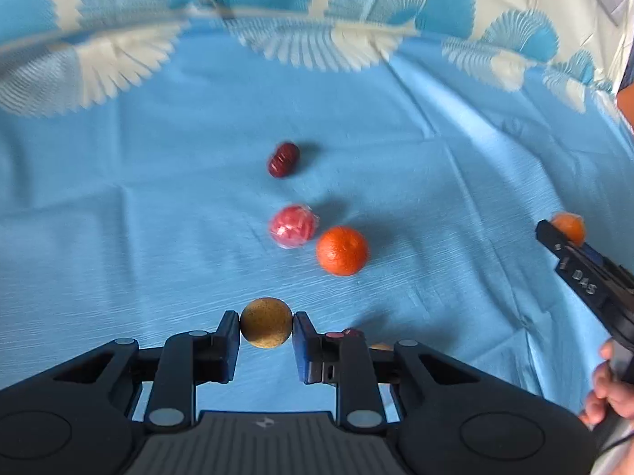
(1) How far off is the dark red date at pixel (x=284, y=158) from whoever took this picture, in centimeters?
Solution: That's 26.6 cm.
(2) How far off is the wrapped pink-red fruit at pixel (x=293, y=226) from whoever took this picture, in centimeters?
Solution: That's 23.8 cm.
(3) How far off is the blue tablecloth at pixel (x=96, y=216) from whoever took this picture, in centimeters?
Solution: That's 24.2 cm.
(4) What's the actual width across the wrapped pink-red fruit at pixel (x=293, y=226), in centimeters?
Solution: About 3.4 cm, judging by the image.
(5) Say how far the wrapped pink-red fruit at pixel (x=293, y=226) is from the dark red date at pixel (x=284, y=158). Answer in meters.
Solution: Just about 0.063 m.
